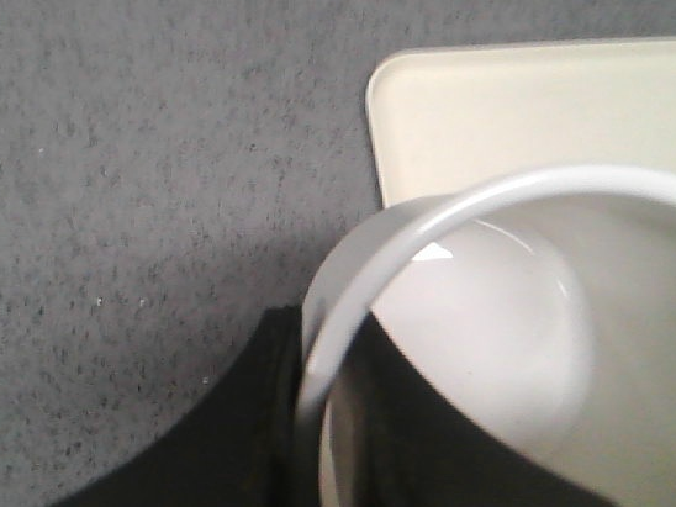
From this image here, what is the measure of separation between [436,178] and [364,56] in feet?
0.325

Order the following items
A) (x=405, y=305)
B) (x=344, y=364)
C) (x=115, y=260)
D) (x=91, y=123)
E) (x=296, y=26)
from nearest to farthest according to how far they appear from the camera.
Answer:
(x=344, y=364) < (x=405, y=305) < (x=115, y=260) < (x=91, y=123) < (x=296, y=26)

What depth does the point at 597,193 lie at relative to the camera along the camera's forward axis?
0.103m

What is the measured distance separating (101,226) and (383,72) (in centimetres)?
19.8

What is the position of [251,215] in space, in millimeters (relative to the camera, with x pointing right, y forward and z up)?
(-51, 355, 23)

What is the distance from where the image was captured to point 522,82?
0.410 m

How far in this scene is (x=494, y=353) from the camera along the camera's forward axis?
0.177m

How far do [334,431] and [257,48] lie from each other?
13.10 inches

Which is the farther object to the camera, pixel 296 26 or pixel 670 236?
pixel 296 26

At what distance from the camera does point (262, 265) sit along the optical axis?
0.346 metres

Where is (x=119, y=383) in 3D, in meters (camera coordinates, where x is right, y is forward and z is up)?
(-0.113, 0.315, -0.066)

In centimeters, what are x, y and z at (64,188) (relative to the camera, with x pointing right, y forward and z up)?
(-15.7, 34.3, 3.8)

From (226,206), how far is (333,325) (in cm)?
26.9

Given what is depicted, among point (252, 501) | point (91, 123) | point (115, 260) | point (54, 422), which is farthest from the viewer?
point (91, 123)

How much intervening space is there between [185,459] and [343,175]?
311 millimetres

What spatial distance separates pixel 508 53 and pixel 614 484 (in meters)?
0.323

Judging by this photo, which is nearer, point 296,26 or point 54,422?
point 54,422

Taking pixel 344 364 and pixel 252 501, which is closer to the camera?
pixel 252 501

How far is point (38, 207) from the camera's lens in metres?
0.337

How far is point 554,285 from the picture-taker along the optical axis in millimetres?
170

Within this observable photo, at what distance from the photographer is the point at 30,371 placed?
310 mm

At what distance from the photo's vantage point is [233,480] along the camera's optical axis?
65 millimetres

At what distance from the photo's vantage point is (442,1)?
42.5cm
